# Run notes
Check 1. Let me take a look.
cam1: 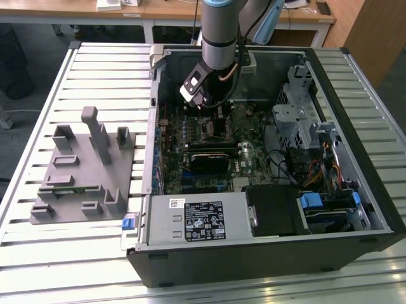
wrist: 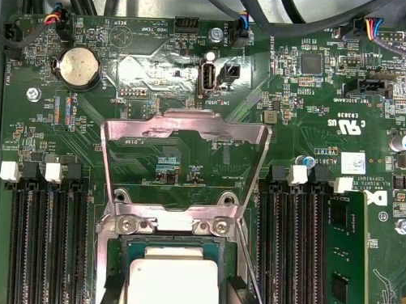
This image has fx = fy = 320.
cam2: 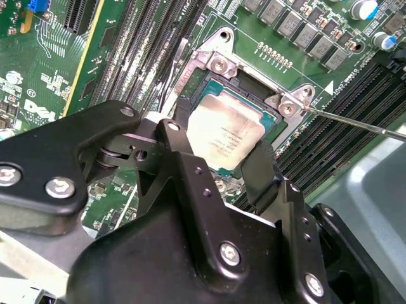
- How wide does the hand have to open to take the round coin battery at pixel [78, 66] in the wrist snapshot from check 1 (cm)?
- I'd estimate 2.2 centimeters.
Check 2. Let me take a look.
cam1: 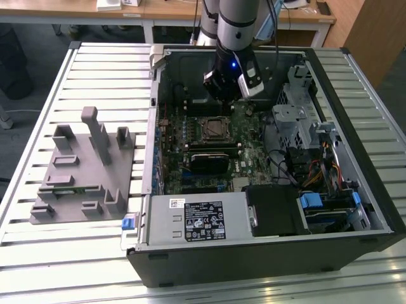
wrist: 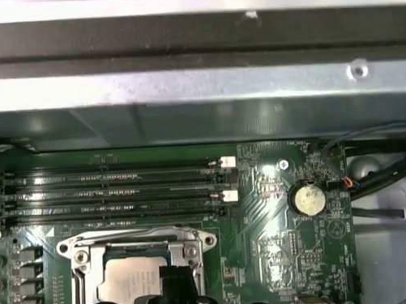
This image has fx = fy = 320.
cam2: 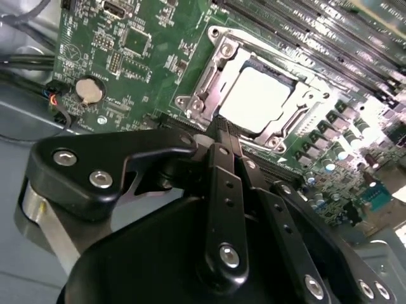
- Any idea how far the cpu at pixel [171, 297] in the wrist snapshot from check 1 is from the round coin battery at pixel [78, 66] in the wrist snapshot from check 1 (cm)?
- Close to 12.1 centimeters.
